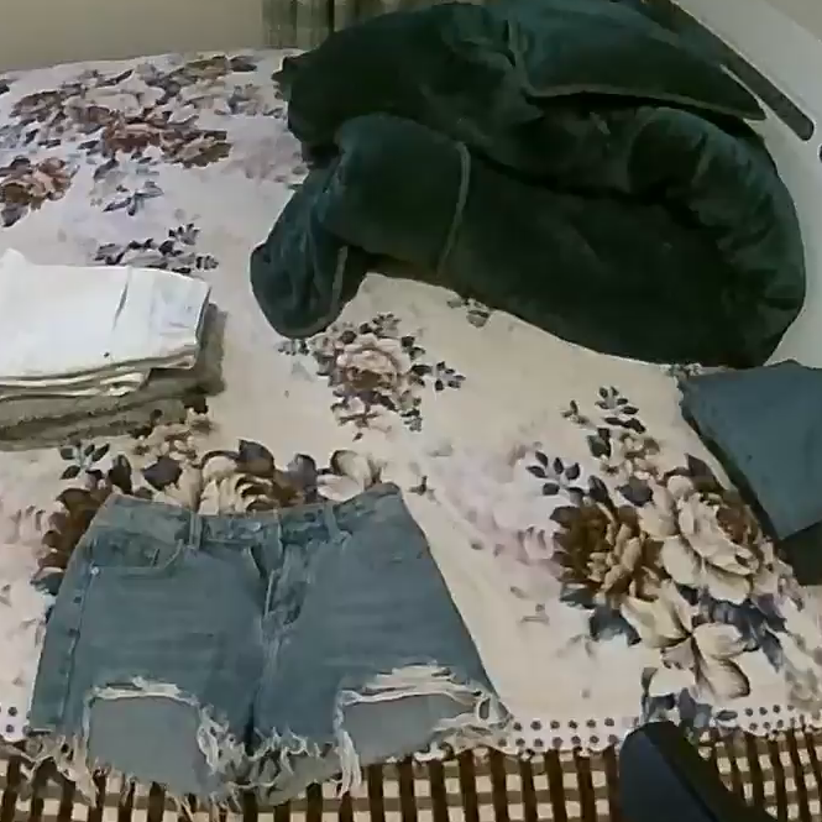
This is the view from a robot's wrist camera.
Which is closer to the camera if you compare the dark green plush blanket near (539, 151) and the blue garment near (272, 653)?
blue garment
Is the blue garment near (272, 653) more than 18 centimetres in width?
yes
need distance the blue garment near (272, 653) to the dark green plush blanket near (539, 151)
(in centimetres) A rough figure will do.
77
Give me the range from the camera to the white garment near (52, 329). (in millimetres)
858
